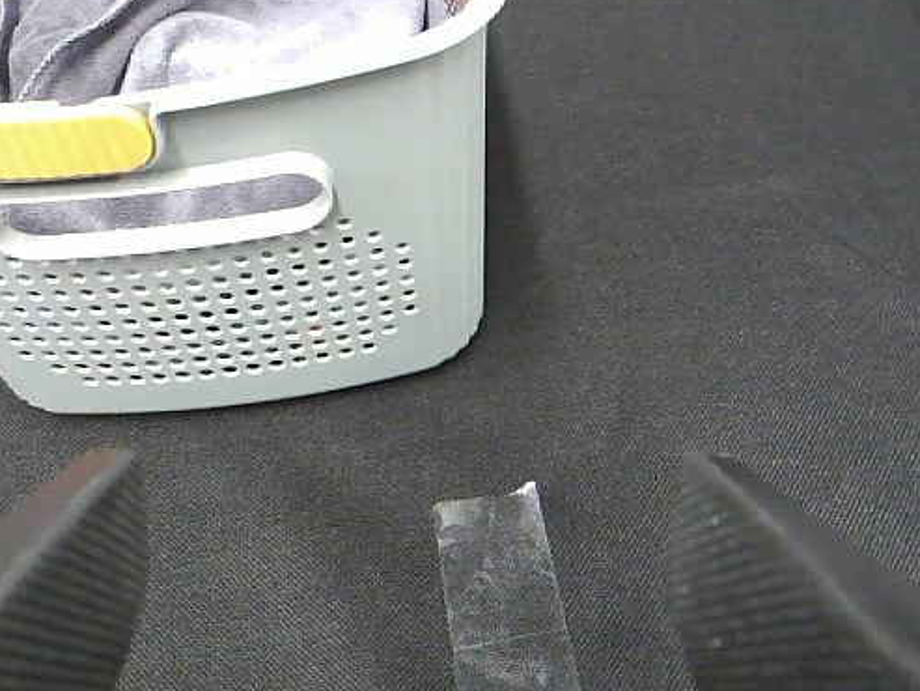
1. To get the towel located at (264, 38) more centred, should the arm rotate the camera a bit right?
No
2. If the image centre were the origin and the x-axis pointed left, would the grey basket located at (230, 297)'s x value be positive or negative?
Positive
